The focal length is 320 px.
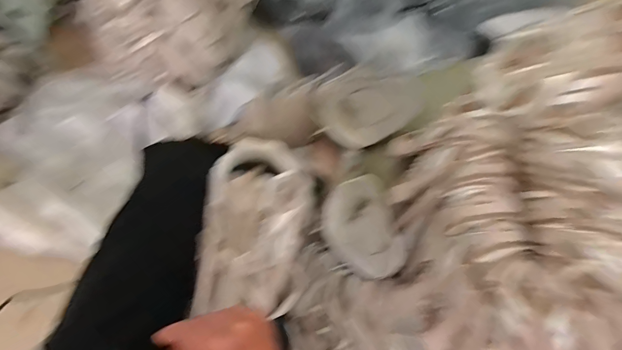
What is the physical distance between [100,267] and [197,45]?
0.51m

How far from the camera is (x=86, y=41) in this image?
0.90m

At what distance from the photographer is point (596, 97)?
0.43m

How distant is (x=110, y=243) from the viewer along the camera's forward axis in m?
0.41

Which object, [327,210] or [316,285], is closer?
[316,285]

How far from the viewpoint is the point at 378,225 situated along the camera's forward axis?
63.1 cm

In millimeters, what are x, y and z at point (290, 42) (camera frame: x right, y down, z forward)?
(-68, -428, 1022)

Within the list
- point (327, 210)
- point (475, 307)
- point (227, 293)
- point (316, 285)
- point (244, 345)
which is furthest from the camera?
point (327, 210)

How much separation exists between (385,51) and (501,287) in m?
0.69

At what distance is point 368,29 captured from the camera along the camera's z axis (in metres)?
1.00

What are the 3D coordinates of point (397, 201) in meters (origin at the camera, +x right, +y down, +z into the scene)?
(0.163, 0.050, 0.594)

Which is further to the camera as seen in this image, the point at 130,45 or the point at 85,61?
the point at 85,61

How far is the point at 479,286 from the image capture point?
18.12 inches

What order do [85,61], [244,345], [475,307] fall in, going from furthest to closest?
[85,61], [475,307], [244,345]

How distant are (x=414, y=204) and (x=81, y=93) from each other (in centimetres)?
100.9

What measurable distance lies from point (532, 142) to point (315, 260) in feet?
1.47

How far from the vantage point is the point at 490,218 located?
18.76 inches

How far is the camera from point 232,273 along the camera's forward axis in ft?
1.22

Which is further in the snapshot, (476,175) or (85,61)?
(85,61)

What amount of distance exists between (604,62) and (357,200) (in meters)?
0.47

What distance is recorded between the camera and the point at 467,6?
98.0 centimetres

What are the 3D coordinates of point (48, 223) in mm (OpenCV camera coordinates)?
(-557, 103, 669)

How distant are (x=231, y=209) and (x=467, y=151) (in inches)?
15.22
